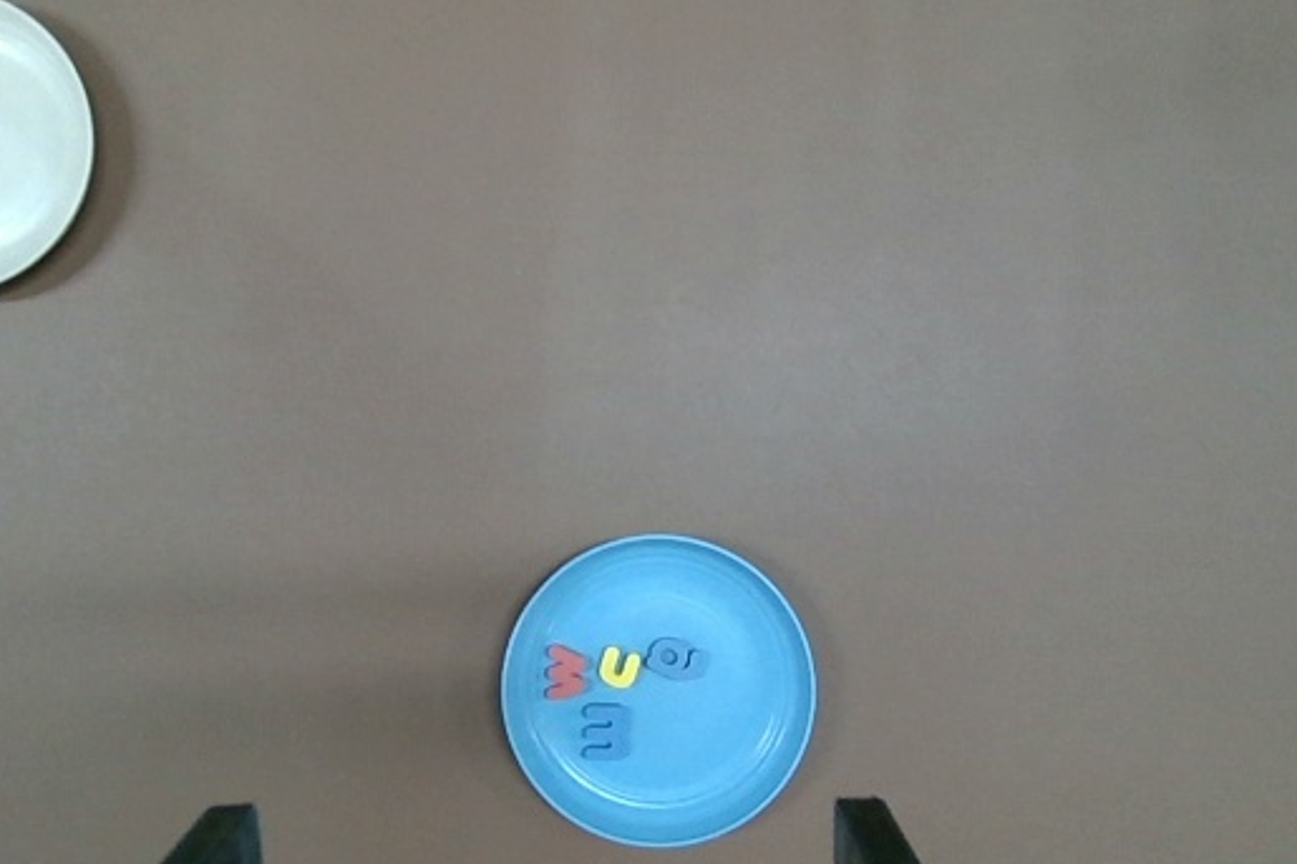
[request] Could you estimate how far the blue plate at 656,668 is from the camera in cm? No need to be exact.
[reply] ~63 cm
[request] Would you mind estimating how wide the blue plate at 656,668 is in cm? No need to be exact.
[reply] ~20 cm
